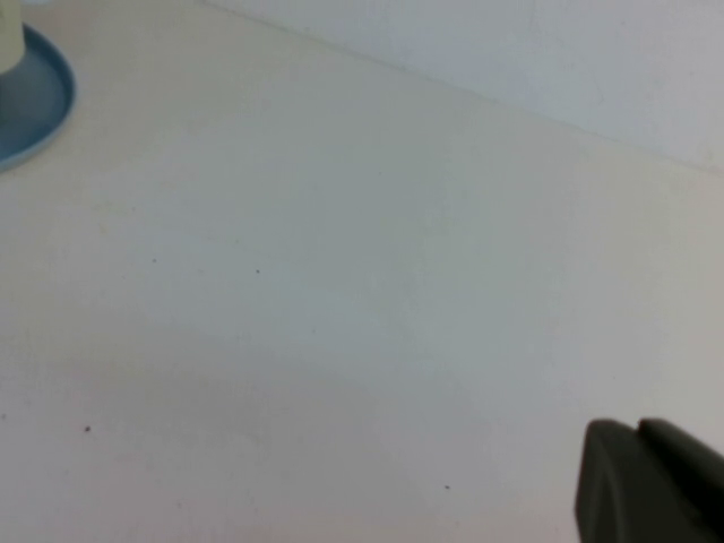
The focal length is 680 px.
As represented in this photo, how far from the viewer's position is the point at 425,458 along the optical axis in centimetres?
27.1

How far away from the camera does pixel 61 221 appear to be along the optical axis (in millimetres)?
293

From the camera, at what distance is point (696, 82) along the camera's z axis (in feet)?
1.503

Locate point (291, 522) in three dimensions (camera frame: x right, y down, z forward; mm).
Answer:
(-24, 81, 237)

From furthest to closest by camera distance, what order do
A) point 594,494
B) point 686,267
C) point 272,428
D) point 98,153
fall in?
point 686,267
point 98,153
point 272,428
point 594,494

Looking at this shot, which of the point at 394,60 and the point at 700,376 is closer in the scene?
the point at 700,376

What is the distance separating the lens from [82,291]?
0.273 m

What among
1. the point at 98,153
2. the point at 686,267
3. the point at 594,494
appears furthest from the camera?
the point at 686,267

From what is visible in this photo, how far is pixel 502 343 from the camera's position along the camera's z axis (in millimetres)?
325

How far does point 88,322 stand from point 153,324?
2.3cm

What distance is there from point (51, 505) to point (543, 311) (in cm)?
23.8

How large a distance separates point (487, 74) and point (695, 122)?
152 millimetres

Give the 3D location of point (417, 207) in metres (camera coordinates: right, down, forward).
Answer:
(0.032, -0.043, 0.374)

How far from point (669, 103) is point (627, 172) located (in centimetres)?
5.9

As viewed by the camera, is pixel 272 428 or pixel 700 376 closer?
pixel 272 428

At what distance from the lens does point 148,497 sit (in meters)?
0.228

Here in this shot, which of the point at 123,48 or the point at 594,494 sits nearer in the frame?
the point at 594,494

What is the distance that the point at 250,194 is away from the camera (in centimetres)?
34.0

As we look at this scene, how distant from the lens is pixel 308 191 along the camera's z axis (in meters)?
0.354

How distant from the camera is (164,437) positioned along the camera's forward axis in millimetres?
244

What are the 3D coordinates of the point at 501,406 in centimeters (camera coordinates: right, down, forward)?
(6.2, 5.3, 30.0)

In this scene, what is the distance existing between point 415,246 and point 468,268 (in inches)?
1.17

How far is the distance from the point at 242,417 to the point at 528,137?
29.5 cm
